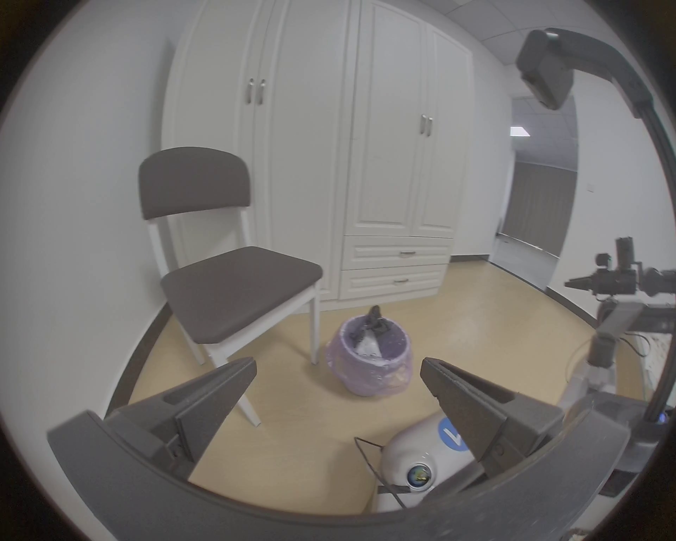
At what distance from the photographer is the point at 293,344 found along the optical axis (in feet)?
2.634

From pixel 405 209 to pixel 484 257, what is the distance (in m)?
2.261

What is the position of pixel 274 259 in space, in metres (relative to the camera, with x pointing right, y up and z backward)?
(-0.203, 0.038, -0.568)

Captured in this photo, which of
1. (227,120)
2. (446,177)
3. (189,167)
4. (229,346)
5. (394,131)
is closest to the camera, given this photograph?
(229,346)

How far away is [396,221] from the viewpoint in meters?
0.919

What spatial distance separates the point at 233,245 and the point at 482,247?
109.14 inches

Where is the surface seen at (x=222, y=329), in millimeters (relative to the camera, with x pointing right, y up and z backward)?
(-202, -102, -280)

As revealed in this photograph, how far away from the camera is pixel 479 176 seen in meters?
1.562

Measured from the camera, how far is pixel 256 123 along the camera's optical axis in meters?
0.549

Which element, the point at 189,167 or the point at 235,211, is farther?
the point at 235,211

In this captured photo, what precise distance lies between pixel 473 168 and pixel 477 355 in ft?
6.059

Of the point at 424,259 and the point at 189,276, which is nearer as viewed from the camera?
the point at 189,276

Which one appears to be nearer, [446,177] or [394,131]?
[394,131]

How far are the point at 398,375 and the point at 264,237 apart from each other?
0.739 m

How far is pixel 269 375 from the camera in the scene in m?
0.635

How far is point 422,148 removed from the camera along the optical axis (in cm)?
77.3

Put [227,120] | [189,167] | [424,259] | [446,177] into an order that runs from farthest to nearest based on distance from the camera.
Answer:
[424,259], [446,177], [227,120], [189,167]

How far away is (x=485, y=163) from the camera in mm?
1513

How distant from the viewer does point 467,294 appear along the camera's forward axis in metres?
1.324

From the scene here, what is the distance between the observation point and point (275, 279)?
0.453m

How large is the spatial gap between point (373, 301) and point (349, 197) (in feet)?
2.094

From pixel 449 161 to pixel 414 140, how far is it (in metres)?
0.277

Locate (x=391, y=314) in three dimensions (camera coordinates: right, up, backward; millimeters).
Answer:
(325, -258, -1060)
